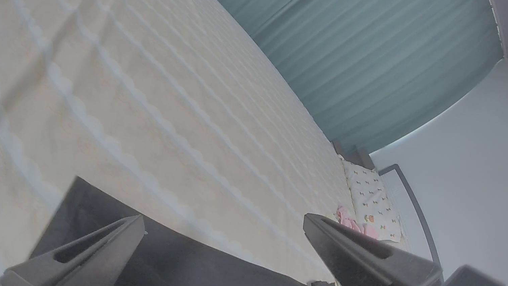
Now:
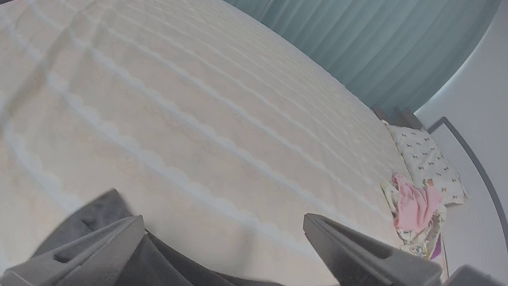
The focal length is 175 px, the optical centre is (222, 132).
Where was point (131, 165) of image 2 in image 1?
[132, 184]
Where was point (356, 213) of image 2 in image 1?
[301, 239]
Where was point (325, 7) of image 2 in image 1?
[315, 42]
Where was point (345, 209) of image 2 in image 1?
[293, 235]
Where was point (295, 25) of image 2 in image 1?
[283, 50]
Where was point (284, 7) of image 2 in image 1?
[279, 31]
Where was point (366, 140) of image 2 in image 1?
[321, 174]
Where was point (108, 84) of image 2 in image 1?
[112, 93]
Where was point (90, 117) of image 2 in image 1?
[94, 128]
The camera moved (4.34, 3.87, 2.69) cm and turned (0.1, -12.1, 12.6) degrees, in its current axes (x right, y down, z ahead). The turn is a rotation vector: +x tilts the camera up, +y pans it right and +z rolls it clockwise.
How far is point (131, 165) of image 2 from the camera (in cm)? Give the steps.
In image 1: (132, 184)
Lens distortion: too large to triangulate
Estimated depth ~ 15.4 cm
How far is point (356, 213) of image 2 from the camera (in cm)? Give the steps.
In image 1: (301, 239)
Lens distortion: too large to triangulate
Estimated depth ~ 26.0 cm
